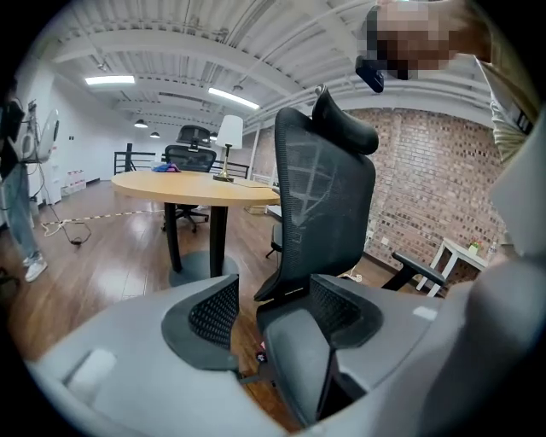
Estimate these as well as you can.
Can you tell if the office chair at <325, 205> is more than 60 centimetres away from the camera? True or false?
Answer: False.
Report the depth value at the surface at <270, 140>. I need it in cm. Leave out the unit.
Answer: 363.2
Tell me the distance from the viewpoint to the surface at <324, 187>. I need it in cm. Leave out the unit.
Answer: 36.2
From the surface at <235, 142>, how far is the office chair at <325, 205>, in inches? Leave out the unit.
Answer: 23.2
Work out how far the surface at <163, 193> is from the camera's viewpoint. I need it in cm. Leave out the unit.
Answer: 26.7
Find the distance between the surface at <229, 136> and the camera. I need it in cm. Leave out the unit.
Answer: 62.6
